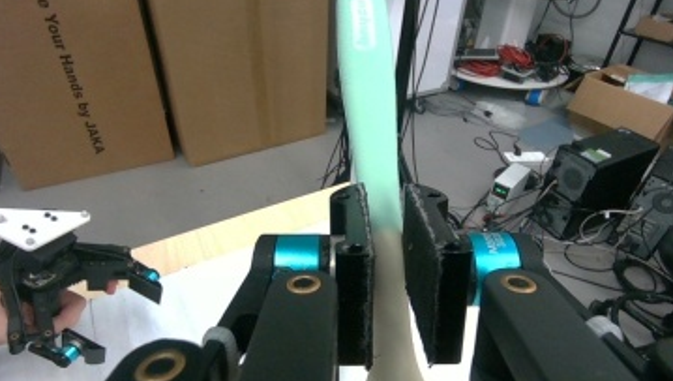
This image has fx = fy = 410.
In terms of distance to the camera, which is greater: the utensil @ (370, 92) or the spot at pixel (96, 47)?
The spot at pixel (96, 47)

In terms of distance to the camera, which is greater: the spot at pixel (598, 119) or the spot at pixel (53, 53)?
The spot at pixel (598, 119)

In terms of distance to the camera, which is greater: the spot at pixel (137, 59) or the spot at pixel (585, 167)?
The spot at pixel (137, 59)

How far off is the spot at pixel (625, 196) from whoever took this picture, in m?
1.60 meters

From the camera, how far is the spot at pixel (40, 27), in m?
1.48 meters

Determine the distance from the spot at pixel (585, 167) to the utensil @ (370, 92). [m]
1.60 meters

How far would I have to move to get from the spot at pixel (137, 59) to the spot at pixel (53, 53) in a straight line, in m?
0.29 meters

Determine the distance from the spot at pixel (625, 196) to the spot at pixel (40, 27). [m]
2.30 meters

